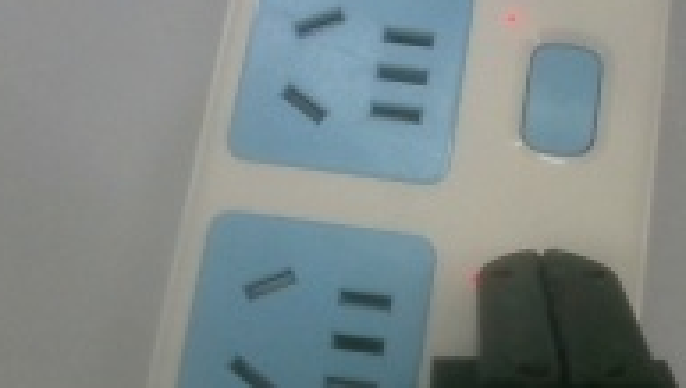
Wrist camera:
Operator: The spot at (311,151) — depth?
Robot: 123 millimeters
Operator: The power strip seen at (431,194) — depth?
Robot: 119 millimeters
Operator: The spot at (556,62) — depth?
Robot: 122 millimeters
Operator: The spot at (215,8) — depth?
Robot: 167 millimeters
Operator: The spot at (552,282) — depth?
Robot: 88 millimeters
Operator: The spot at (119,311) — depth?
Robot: 152 millimeters
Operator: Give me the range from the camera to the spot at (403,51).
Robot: 126 millimeters
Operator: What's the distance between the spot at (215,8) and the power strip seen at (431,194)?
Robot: 72 millimeters
